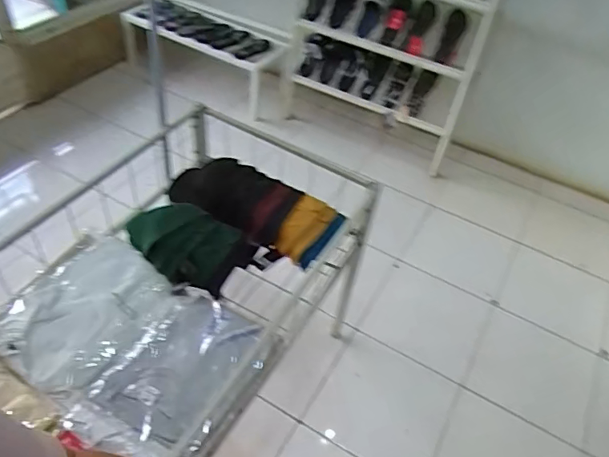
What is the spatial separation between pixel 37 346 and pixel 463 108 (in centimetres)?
196.5

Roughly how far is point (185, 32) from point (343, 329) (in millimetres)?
1605

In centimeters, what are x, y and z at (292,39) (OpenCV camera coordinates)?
(-6.0, -91.8, 244.1)

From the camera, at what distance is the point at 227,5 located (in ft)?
7.905

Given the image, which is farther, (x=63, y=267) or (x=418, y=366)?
(x=418, y=366)

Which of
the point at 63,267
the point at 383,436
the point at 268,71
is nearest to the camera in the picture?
the point at 63,267

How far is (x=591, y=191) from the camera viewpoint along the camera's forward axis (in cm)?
254.6

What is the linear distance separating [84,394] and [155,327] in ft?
0.640

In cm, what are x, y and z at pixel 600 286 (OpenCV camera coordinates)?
(125.2, 24.6, 212.3)

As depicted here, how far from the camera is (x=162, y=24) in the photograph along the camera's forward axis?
7.645 ft

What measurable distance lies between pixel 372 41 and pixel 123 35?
1.199 m

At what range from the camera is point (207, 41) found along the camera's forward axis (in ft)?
7.953

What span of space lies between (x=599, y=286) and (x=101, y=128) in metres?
2.437

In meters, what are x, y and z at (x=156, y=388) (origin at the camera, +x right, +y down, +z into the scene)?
(-0.301, 0.325, 1.021)

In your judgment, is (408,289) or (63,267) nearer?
(63,267)

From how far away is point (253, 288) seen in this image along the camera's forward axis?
1.322 m

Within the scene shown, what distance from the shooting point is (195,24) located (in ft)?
7.920

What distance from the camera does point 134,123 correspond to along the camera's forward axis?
95.55 inches

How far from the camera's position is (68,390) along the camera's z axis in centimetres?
101.2

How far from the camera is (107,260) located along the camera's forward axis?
4.062 ft

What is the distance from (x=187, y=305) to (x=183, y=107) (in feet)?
5.835

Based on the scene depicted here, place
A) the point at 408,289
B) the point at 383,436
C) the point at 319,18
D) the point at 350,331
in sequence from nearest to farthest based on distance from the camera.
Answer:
the point at 383,436, the point at 350,331, the point at 408,289, the point at 319,18

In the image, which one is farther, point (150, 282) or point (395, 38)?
point (395, 38)
